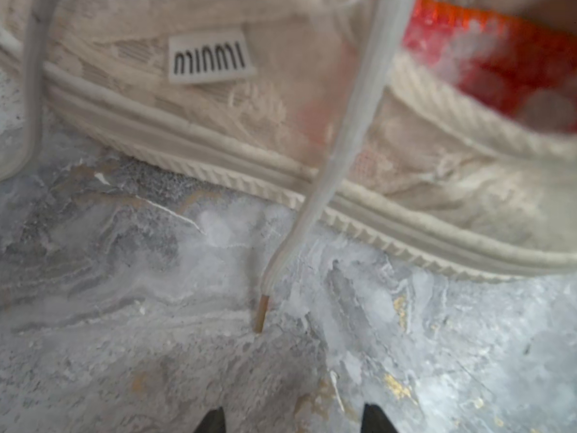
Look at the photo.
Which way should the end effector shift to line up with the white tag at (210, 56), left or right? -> left
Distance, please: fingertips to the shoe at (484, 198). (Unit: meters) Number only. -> 0.075
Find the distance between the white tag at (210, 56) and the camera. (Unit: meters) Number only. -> 0.072
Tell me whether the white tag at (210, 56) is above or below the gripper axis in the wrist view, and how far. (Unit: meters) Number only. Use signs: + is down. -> -0.089
